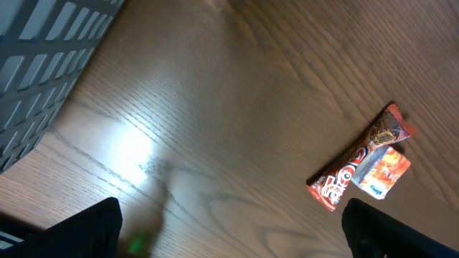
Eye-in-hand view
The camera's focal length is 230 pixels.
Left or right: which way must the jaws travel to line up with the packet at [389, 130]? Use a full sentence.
In this image, the packet at [389, 130] sits on the gripper's right.

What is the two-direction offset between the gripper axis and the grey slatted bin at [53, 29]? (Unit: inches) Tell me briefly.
Go 4.5 in left and 2.5 in up.

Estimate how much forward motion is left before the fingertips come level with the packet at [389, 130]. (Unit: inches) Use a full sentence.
The along-axis distance from the fingertips to the packet at [389, 130] works out to 8.6 in.

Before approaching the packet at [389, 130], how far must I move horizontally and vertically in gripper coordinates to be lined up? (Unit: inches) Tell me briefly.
Move 8.7 in right and 2.8 in down.

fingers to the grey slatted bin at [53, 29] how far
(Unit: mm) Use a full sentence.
Distance from the claw tips to the grey slatted bin at [53, 29] is estimated at 161 mm.

